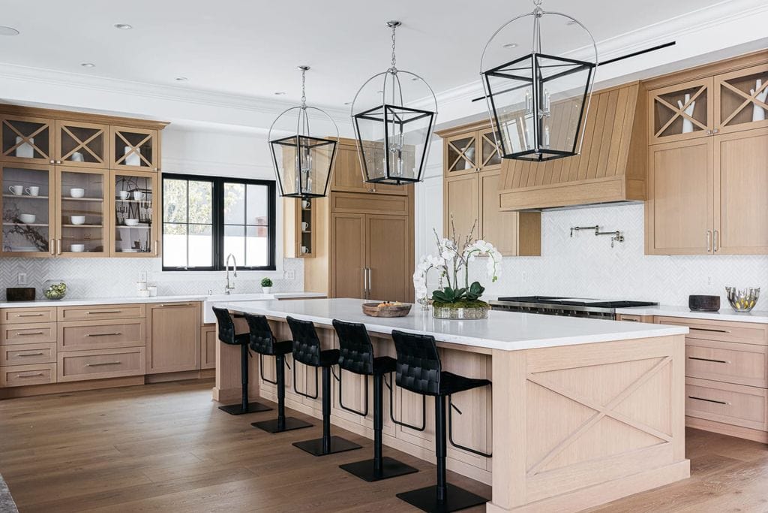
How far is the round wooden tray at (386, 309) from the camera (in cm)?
443.0
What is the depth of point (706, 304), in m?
5.098
